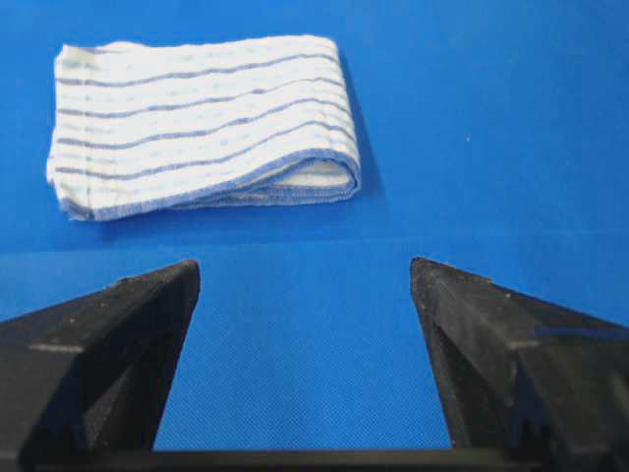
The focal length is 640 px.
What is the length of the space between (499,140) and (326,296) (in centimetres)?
15.8

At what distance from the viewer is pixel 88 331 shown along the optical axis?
92 millimetres

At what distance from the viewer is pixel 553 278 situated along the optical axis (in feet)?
1.069

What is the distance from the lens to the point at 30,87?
41.0 cm

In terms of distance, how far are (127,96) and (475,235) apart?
0.747ft

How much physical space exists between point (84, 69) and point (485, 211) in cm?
26.5

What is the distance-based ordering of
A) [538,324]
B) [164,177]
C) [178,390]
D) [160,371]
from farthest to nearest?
1. [164,177]
2. [178,390]
3. [160,371]
4. [538,324]

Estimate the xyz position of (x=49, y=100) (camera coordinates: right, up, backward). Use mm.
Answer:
(-165, 91, -403)

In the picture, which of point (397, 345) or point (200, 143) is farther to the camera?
point (200, 143)

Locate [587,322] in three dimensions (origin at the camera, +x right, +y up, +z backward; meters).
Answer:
(0.042, -0.012, -0.096)

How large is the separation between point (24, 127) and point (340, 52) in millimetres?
211

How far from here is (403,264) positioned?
0.329 meters

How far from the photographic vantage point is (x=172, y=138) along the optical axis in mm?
377

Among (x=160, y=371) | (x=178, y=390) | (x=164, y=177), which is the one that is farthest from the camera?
(x=164, y=177)

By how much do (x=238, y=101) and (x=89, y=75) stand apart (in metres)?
0.098

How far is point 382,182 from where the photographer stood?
36.5cm

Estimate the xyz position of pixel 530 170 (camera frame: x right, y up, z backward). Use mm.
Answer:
(129, 44, -374)

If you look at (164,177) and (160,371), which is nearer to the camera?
(160,371)

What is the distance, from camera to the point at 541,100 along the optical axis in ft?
1.355

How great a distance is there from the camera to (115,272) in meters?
0.321

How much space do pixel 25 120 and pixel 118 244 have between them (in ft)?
0.394

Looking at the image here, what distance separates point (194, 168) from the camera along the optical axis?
1.184ft
